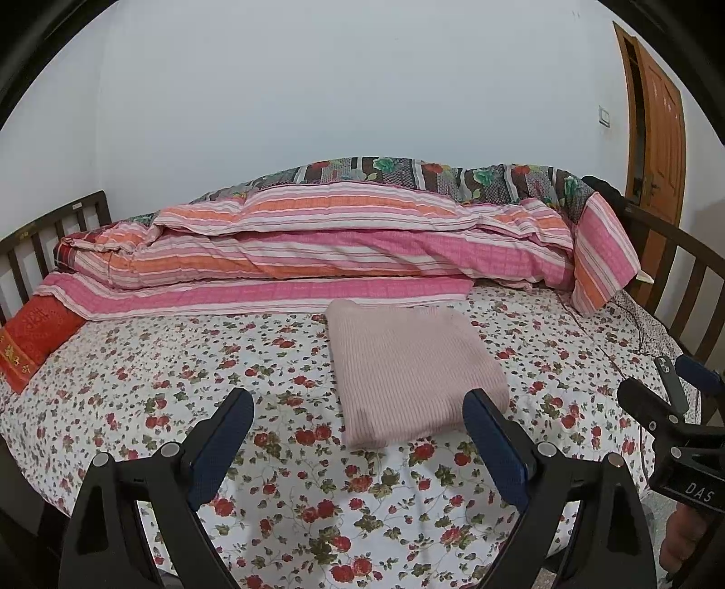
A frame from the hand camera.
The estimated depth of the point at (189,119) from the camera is 64.6 centimetres.
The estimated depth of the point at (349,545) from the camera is 19.8 centimetres.
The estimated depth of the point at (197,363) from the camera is 40.0 centimetres.
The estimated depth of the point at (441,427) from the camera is 27.6 centimetres.
